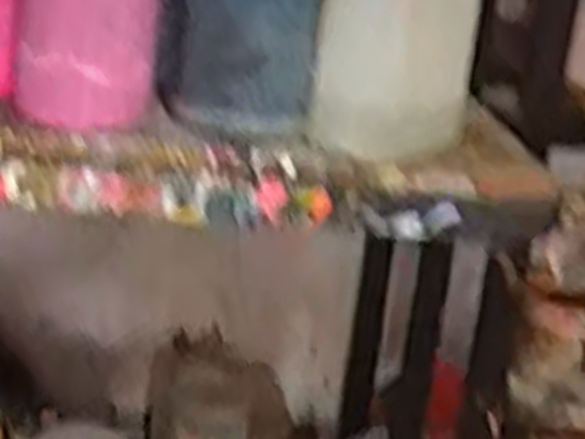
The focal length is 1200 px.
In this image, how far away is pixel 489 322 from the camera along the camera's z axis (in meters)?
1.053

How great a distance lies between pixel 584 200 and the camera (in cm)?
77.3

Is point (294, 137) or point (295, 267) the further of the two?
point (295, 267)

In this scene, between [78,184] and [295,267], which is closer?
[78,184]

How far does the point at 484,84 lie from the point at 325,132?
0.471m

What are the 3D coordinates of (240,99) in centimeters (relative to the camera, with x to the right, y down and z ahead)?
(-3.2, -7.4, 73.9)

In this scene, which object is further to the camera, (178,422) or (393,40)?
(178,422)

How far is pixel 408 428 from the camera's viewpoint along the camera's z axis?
1398mm

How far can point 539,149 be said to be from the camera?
1.006 meters

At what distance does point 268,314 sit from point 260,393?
23.4cm

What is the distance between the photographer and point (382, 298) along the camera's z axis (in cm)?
150.9

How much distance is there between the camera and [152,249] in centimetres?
150.6

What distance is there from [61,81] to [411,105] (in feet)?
0.707

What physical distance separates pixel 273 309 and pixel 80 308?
0.827ft

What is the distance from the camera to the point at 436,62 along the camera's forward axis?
755 millimetres

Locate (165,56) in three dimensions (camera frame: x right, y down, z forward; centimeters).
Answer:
(-8.3, -10.7, 77.9)

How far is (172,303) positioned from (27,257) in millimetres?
206

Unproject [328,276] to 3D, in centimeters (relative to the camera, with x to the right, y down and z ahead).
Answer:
(4.6, 7.2, 154.5)

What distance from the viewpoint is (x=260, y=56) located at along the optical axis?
729 millimetres

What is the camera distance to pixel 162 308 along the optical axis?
156.9 centimetres

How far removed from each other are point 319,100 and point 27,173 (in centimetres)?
18.5
